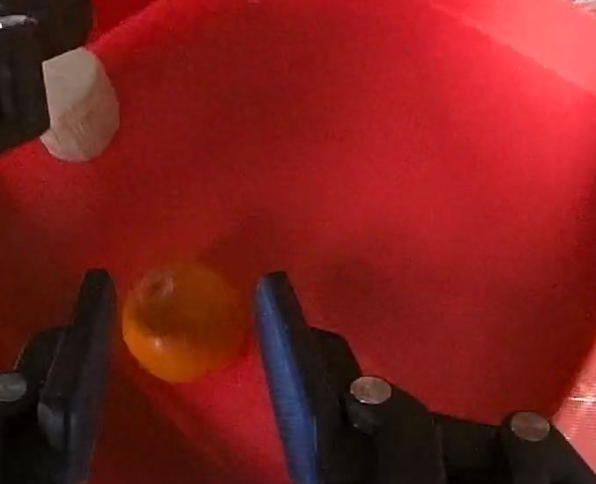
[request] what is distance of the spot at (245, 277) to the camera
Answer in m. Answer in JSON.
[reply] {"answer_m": 0.169}
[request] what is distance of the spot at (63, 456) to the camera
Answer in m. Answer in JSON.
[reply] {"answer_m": 0.070}
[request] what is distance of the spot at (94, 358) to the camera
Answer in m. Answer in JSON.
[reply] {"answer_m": 0.091}
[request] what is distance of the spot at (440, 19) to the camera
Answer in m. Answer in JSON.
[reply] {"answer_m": 0.227}
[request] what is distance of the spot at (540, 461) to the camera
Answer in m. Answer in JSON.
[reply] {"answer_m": 0.068}
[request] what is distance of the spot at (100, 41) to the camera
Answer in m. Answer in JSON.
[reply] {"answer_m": 0.226}
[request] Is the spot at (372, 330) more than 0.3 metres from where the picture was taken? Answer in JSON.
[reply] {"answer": false}
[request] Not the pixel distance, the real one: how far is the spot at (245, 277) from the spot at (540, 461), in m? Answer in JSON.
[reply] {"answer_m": 0.115}
